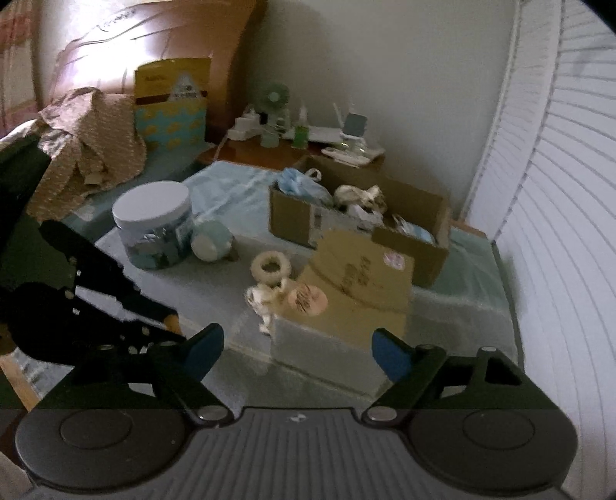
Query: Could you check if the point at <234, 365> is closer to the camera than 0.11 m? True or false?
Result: false
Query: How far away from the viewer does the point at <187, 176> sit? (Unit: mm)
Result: 777
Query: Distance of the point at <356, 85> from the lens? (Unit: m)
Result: 0.842
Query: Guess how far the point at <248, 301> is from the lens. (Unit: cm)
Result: 28.5
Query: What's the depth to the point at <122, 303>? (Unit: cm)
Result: 20.3
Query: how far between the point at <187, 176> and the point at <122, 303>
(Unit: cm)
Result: 66.9
